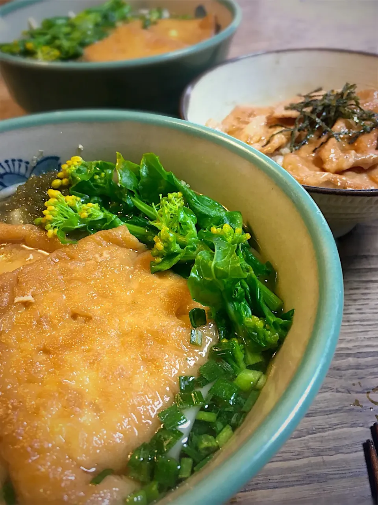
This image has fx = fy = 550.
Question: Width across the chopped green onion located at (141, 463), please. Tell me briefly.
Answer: 0.7 cm or so.

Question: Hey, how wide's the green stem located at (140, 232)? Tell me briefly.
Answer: 0.5 cm, roughly.

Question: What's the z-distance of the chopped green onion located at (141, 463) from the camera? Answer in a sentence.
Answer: It's 16.6 cm away.

